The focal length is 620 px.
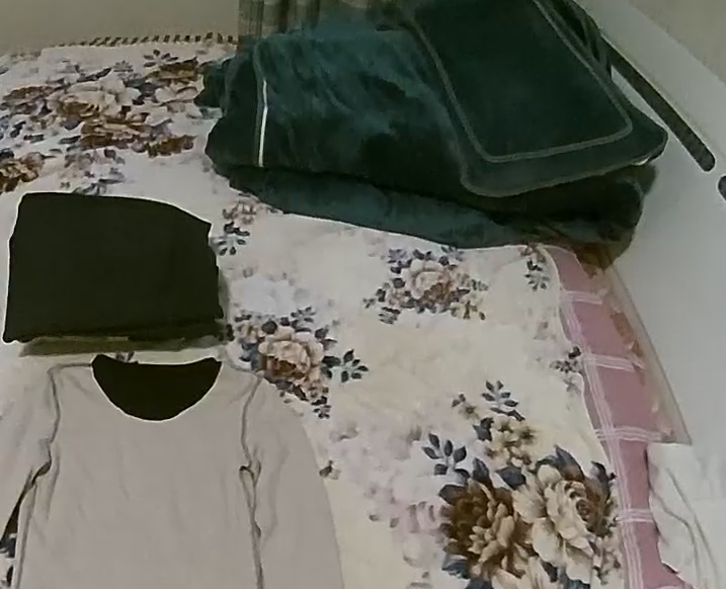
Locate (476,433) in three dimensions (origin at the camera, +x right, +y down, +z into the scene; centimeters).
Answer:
(13.7, 15.9, 72.6)

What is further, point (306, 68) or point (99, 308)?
point (306, 68)

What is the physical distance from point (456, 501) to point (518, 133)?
0.61 meters

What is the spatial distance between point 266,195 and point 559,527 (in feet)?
2.03

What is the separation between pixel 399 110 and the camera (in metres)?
0.98

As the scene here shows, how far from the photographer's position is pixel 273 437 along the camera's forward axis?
0.67 meters

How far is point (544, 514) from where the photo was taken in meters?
0.67

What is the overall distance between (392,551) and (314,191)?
563 mm

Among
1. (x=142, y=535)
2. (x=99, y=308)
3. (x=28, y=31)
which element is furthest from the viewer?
(x=28, y=31)

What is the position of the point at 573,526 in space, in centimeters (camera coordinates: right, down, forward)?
(25.5, 25.2, 66.8)

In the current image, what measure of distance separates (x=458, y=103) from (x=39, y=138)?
2.328ft

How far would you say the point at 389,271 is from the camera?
34.66 inches

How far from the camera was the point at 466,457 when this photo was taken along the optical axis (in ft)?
2.30

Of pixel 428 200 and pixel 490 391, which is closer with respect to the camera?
pixel 490 391

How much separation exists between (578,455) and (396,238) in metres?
0.40

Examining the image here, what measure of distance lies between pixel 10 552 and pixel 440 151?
83.2cm

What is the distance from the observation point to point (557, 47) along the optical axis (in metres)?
1.03

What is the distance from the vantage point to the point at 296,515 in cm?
61.2

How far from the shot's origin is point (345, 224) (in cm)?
93.5

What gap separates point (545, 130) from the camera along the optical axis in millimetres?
988

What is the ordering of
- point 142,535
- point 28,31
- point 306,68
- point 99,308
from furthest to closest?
point 28,31, point 306,68, point 99,308, point 142,535

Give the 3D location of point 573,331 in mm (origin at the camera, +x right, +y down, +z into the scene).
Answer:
(306, 39, 876)

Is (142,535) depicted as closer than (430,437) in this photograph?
Yes
